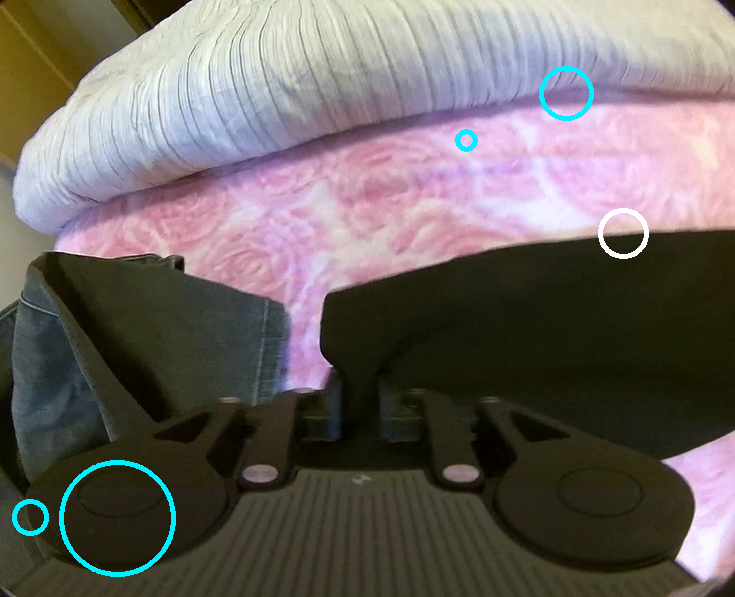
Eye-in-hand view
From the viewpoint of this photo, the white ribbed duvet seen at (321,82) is 22.7cm away.
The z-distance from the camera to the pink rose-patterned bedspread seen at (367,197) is 23.5cm.
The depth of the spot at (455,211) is 21.8cm.
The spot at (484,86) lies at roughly 22.7cm from the camera.
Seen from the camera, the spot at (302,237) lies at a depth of 23.7cm.
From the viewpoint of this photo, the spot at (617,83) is 20.7cm away.
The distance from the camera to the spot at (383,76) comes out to 22.4cm.
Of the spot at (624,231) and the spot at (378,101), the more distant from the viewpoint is the spot at (378,101).
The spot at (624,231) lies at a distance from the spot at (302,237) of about 23.0cm.
